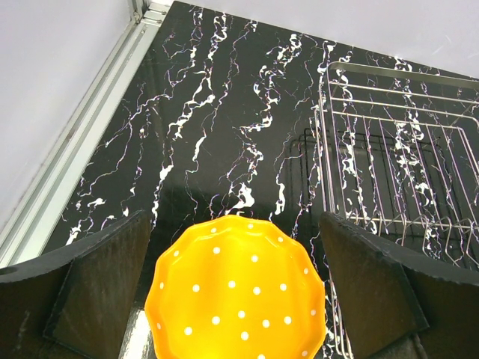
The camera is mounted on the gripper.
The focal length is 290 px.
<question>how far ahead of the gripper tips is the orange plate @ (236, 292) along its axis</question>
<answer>about 38 millimetres</answer>
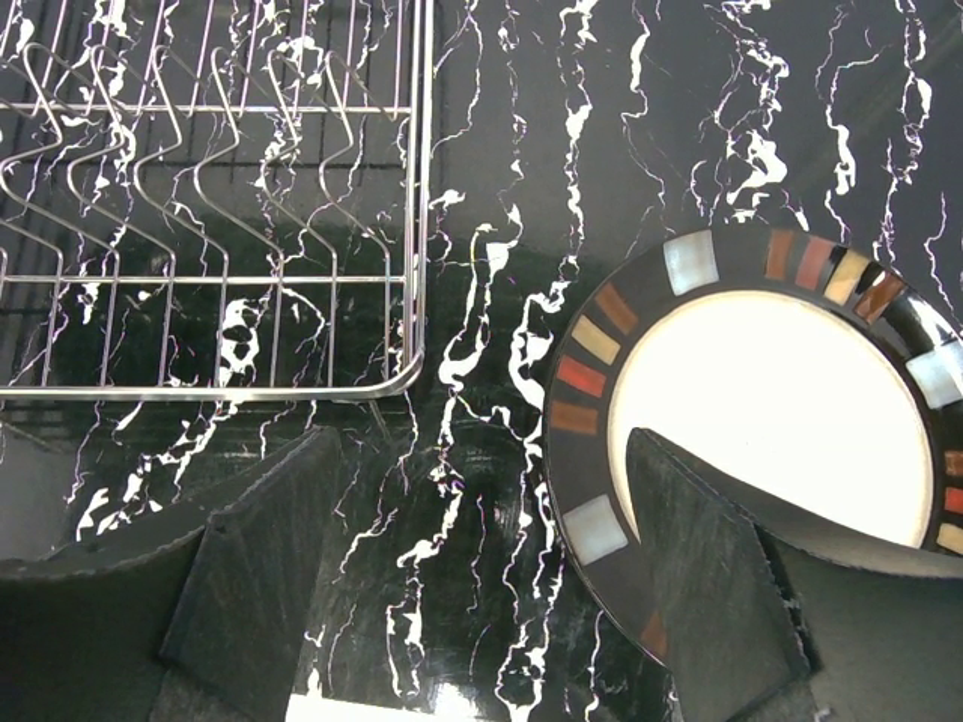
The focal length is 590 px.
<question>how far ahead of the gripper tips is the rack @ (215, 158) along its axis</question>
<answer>about 257 millimetres</answer>
